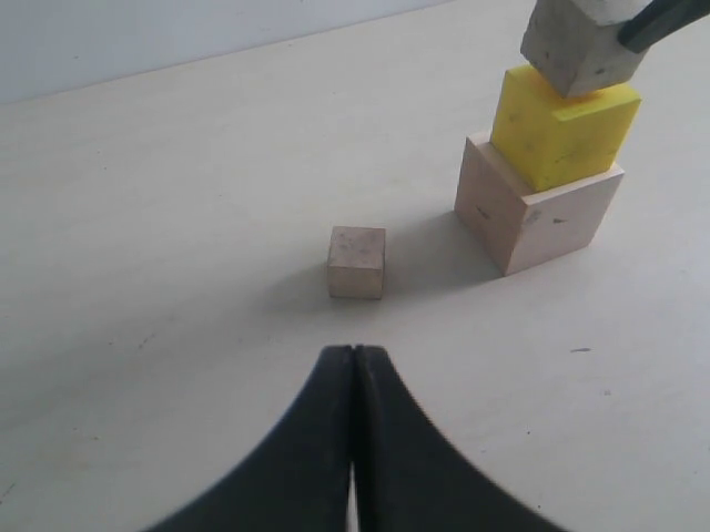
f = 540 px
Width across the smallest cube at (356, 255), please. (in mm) 40 mm
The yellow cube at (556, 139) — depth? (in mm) 335 mm
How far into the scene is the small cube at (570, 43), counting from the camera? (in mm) 303 mm
